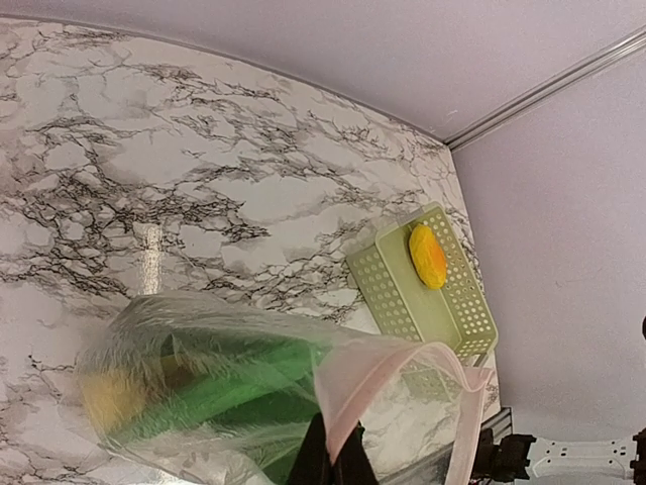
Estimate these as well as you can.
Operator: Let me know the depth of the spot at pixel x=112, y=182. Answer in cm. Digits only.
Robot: 35.0
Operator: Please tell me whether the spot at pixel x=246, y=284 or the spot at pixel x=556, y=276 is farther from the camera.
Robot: spot at pixel x=556, y=276
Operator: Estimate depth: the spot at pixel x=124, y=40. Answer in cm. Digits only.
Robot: 39.8
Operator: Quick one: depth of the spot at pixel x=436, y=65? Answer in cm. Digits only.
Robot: 61.2
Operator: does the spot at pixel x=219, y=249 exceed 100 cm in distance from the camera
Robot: nope
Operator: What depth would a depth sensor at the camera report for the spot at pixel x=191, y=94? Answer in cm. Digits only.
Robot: 44.9
